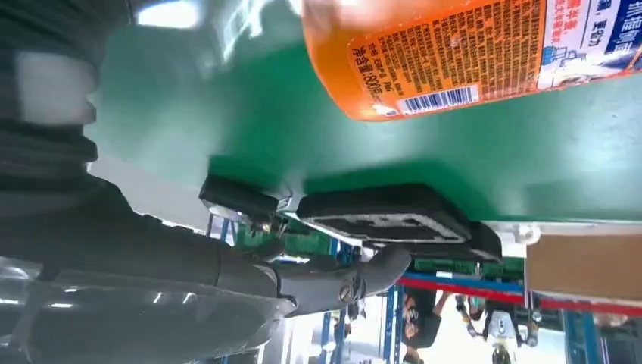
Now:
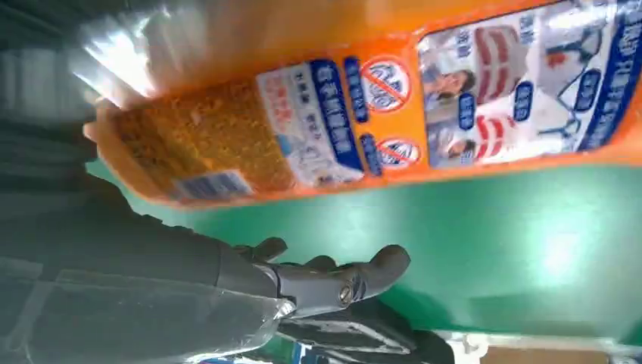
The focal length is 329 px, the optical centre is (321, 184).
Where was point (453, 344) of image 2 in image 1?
[503, 234]
